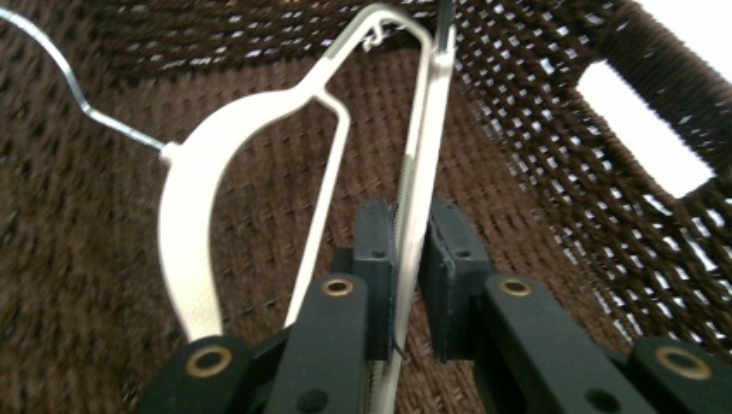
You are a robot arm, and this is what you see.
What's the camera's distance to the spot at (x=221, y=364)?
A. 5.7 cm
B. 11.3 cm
A
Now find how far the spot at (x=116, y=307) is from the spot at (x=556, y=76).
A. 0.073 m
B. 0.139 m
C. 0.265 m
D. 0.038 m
C
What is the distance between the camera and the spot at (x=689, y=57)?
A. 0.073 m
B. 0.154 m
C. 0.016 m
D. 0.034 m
B
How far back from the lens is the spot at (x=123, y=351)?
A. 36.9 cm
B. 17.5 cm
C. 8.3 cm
B
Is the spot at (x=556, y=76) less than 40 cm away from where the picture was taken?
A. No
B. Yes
B
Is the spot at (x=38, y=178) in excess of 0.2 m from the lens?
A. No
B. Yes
A
